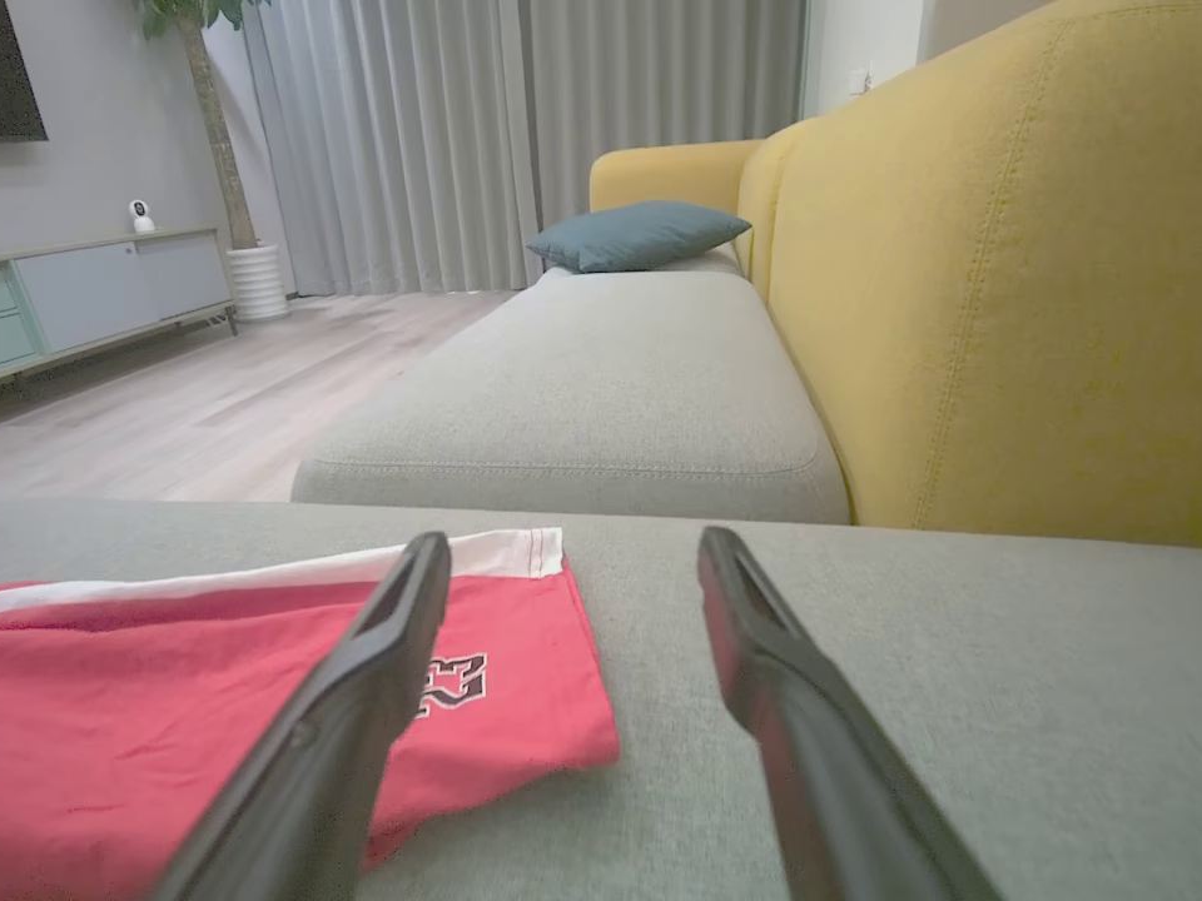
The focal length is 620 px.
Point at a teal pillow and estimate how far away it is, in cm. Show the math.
Pixel: (629, 239)
Edges: (543, 257), (736, 216)
Size in the image = √((736 − 543)² + (257 − 216)²) = 197 px
True size ≈ 53.3 cm
Depth = focal length × true size ÷ size in the image = 620 × 53.3 ÷ 197 = 167.7 cm
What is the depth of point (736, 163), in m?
2.470
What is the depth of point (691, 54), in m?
3.092
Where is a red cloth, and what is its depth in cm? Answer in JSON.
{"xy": [5, 748], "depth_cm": 19.5}
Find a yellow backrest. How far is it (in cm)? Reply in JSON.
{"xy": [1068, 242], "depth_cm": 36.8}
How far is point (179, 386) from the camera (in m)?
2.202
